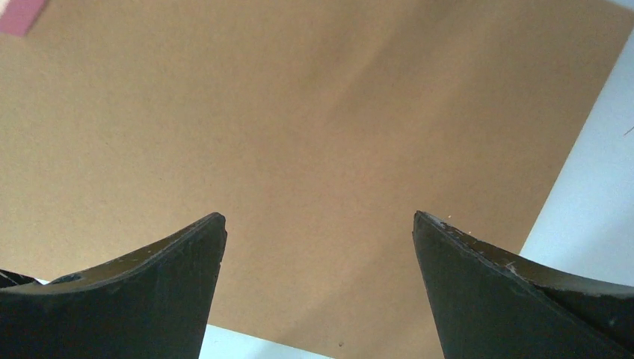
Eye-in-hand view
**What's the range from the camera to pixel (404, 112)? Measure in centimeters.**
It's 21.4 centimeters away.

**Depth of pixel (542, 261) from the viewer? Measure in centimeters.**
Roughly 24.4 centimeters.

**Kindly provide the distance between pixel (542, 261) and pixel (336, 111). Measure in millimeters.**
I'd say 195 millimeters.

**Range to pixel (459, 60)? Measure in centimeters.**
Roughly 20.8 centimeters from the viewpoint.

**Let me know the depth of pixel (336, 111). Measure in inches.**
I'd say 8.4 inches.

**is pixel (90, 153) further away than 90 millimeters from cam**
Yep.

